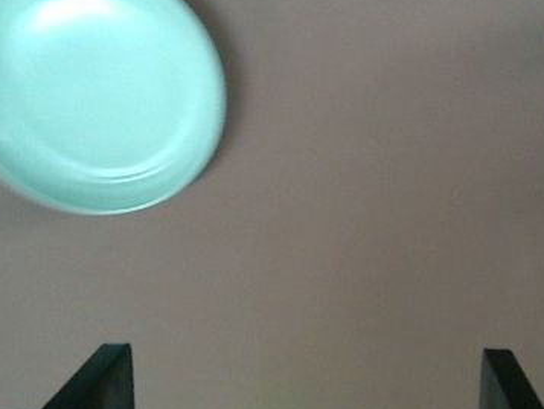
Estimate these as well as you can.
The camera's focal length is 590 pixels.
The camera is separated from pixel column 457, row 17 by 0.425 meters.
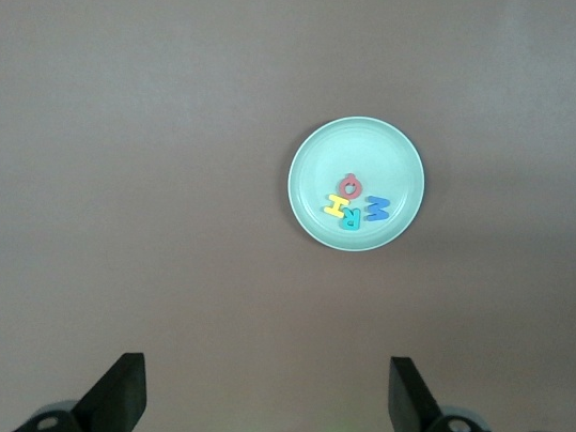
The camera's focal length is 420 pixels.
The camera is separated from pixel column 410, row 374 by 0.132 meters.
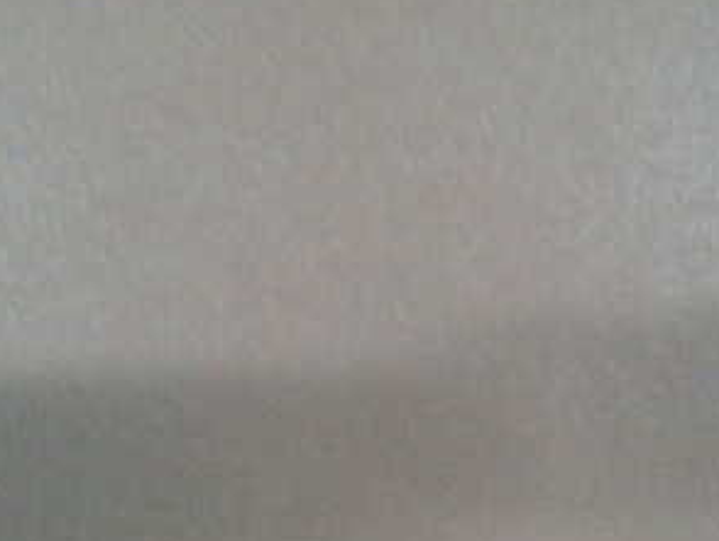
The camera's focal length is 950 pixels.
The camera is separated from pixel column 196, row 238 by 0.145 meters.
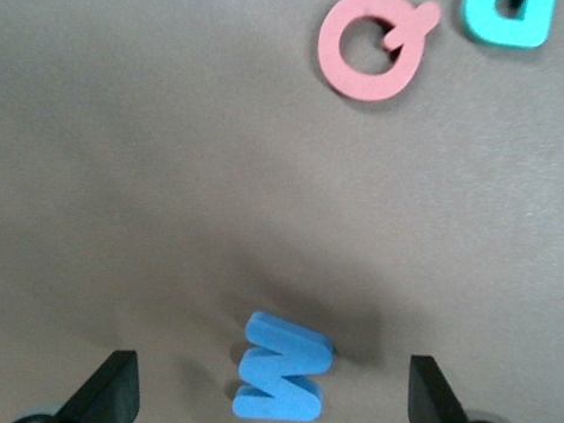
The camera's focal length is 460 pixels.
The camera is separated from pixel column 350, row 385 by 0.166 meters.
